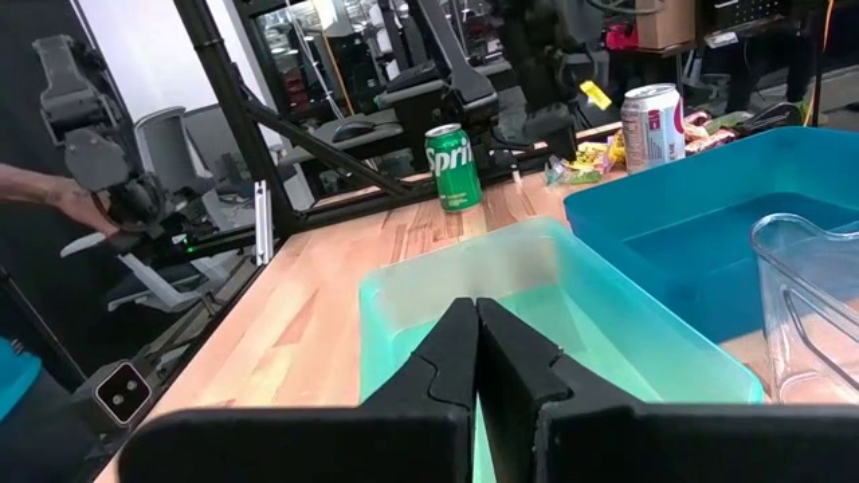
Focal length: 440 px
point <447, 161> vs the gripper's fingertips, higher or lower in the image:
higher
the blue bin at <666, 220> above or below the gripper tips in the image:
above
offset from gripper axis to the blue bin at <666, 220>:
23 centimetres to the right and 8 centimetres down
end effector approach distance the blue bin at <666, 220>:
34 centimetres
